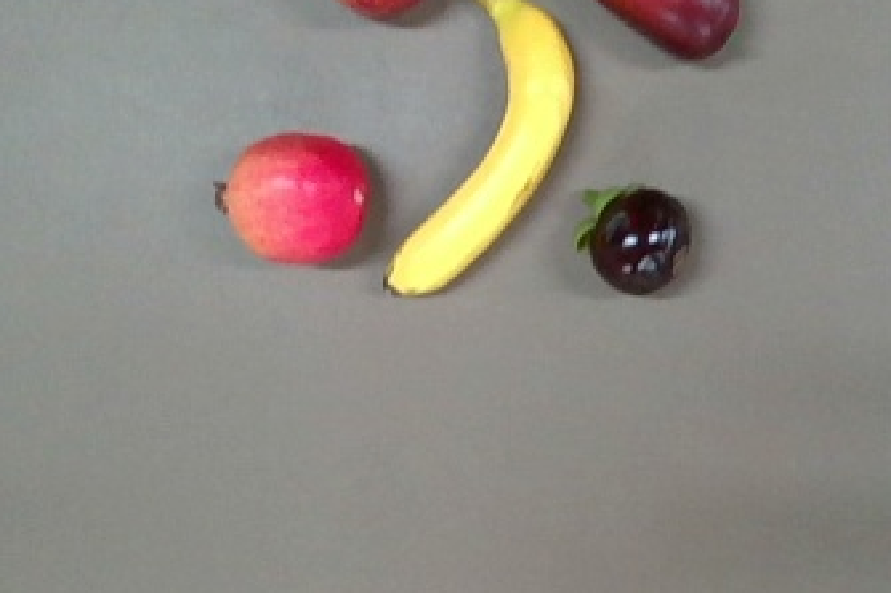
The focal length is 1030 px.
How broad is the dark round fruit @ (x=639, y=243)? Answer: 52 mm
